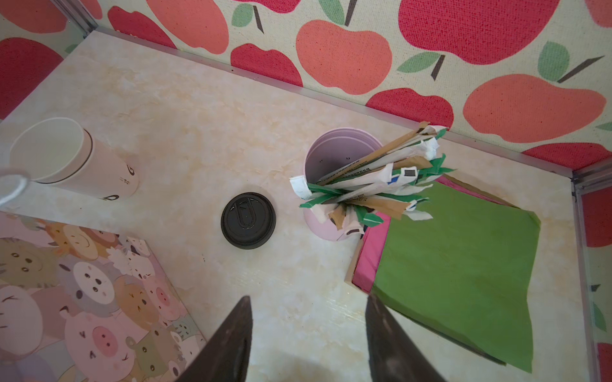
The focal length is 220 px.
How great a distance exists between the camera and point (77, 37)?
0.540 meters

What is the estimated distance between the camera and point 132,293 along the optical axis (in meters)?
0.253

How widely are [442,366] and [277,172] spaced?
1.251 feet

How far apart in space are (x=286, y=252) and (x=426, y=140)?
26.6cm

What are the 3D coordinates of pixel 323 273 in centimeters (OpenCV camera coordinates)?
(2.9, 12.5, 35.8)

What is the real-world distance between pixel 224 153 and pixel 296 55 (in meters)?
0.231

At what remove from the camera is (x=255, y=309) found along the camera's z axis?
1.112 ft

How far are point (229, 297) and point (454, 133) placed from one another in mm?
517

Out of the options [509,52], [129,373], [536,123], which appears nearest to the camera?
[129,373]

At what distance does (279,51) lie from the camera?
428mm

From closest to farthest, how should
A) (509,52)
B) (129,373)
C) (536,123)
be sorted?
(129,373), (509,52), (536,123)

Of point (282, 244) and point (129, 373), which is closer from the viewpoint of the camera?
point (129, 373)

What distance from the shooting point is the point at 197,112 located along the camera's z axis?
0.456 meters

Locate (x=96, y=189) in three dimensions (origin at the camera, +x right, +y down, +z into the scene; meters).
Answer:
(-0.317, -0.003, 0.329)

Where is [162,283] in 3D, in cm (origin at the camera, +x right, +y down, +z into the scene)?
(-21.3, 12.8, 32.5)

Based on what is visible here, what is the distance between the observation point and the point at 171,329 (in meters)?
0.278

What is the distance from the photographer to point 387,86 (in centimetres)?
41.4

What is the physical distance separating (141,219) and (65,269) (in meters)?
0.192

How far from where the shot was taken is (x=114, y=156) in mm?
347

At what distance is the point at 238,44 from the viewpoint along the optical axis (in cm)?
44.7

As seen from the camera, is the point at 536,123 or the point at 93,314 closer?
the point at 93,314

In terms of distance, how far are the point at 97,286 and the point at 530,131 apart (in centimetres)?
67.7

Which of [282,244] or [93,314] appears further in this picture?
[282,244]
